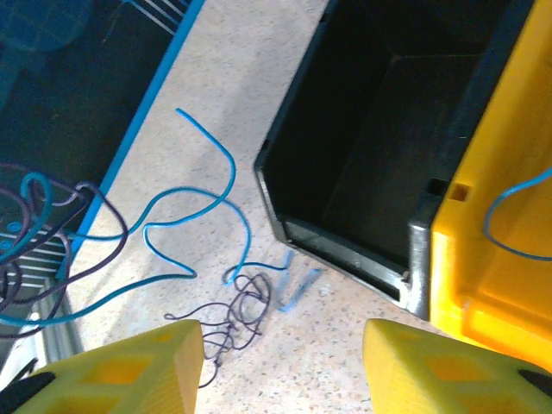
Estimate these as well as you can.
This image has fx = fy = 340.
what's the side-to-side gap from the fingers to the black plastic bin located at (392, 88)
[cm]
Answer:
Looks like 8.5 cm right.
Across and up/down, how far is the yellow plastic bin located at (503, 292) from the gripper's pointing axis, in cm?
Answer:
To line the gripper up with the yellow plastic bin located at (503, 292) in its own frame, it should move 11.5 cm right and 4.2 cm down.
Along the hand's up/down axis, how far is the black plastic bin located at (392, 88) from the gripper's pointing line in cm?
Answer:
Roughly 4.2 cm up.
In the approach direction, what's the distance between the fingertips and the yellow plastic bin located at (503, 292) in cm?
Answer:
The yellow plastic bin located at (503, 292) is 6.8 cm ahead.
